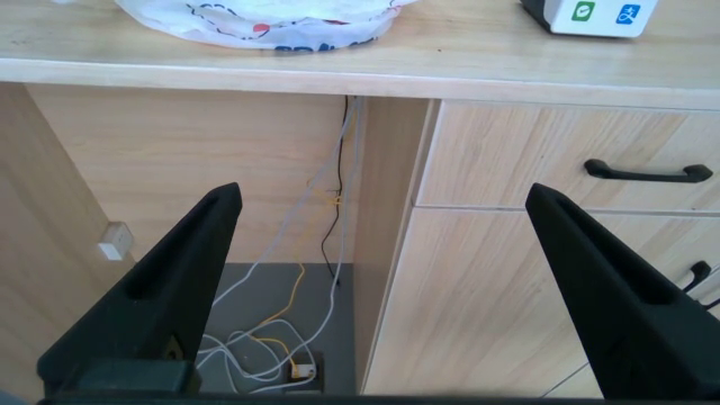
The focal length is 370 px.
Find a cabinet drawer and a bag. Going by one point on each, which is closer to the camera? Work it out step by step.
Cabinet drawer: pixel (506, 146), depth ≈ 34.4 cm
Bag: pixel (261, 24), depth ≈ 28.9 cm
Compare the depths: 28.9 < 34.4
Closer: bag
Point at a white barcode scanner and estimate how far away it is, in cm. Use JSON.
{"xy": [576, 17], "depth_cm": 34.0}
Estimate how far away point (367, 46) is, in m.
0.32
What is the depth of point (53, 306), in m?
0.89
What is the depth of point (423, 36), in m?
0.34
